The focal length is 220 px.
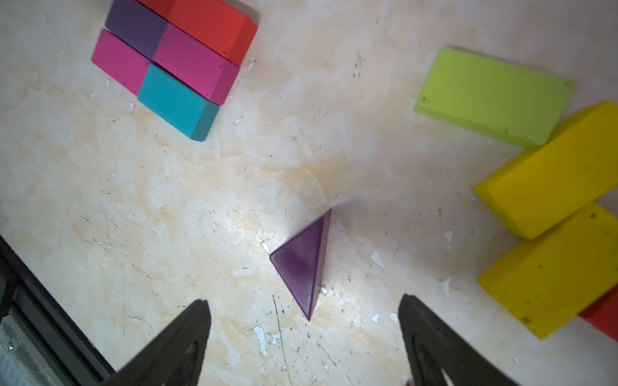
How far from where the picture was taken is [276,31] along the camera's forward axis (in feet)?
0.496

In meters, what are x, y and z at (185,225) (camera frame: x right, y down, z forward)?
(-0.103, 0.025, 0.182)

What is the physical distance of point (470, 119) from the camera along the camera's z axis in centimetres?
11.4

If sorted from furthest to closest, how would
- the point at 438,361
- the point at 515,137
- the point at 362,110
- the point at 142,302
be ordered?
the point at 142,302 → the point at 362,110 → the point at 515,137 → the point at 438,361

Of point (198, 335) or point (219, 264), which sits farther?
point (219, 264)

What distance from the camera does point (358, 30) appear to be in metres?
0.138

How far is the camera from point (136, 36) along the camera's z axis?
0.541 feet

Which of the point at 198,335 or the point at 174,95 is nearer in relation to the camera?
the point at 198,335

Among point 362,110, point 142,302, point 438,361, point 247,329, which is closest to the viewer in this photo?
point 438,361

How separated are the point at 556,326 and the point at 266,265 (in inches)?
6.31

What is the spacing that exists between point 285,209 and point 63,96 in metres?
0.254

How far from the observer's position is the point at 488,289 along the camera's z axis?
12.0 centimetres

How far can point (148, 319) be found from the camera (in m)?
0.200

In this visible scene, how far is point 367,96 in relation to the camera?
140 millimetres

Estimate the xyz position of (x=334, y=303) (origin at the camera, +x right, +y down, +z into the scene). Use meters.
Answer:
(0.017, 0.070, 0.155)

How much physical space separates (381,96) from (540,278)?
0.392ft

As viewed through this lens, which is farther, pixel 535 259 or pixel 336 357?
pixel 336 357

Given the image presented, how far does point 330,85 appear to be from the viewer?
14.5 cm

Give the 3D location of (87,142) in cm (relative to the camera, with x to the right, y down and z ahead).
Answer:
(-21.4, -4.5, 20.5)

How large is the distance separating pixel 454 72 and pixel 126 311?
309mm

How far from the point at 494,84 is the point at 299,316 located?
17.4cm

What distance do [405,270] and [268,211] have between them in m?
0.098

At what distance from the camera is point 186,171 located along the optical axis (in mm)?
178
